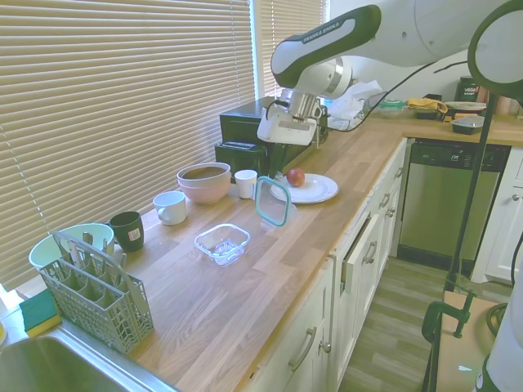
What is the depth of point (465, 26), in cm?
41.4
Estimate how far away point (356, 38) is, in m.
0.507
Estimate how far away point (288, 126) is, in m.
0.795
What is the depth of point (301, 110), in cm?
76.9
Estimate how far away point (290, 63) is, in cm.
61.7
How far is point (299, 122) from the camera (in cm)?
82.2
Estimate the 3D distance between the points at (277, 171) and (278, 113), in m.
0.166
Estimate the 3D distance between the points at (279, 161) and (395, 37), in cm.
40.9
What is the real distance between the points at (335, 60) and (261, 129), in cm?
21.4
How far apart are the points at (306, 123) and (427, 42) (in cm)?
40.6
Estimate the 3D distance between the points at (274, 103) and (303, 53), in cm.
16.0
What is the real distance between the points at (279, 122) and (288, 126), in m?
0.043
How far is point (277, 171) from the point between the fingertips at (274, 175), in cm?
1.9
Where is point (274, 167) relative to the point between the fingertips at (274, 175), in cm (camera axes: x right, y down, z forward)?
-0.1, -2.0, -1.6
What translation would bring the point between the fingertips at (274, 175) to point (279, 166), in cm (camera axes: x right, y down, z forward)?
1.2, -2.2, -2.1
